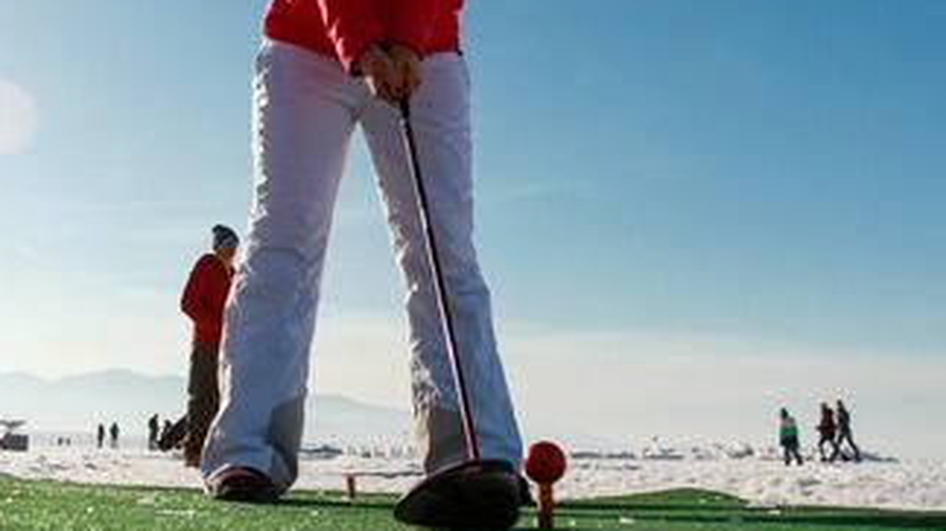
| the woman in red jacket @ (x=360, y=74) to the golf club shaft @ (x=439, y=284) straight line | 0.41 m. |
